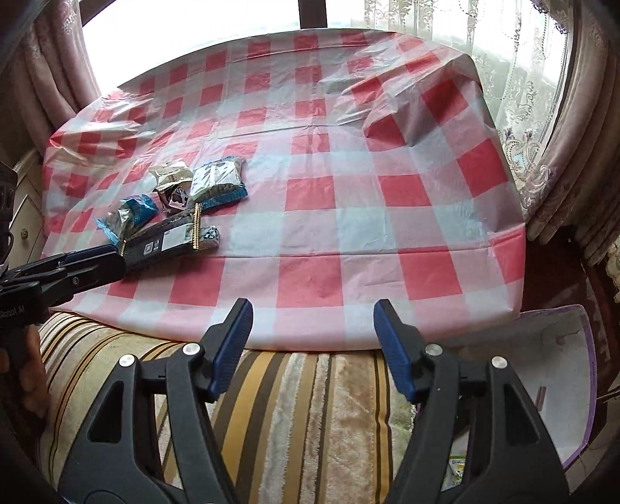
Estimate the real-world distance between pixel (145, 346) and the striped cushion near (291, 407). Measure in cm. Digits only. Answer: 14.0
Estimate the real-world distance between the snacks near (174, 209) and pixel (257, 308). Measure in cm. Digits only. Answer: 17.4
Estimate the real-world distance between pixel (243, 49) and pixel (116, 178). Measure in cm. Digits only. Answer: 42.1
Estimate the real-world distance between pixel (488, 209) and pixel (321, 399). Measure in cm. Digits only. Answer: 25.6
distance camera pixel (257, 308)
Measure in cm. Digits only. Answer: 19.6
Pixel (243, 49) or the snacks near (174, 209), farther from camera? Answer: pixel (243, 49)
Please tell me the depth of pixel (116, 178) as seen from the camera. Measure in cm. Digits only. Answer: 36.3
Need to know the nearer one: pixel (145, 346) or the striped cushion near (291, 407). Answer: striped cushion near (291, 407)
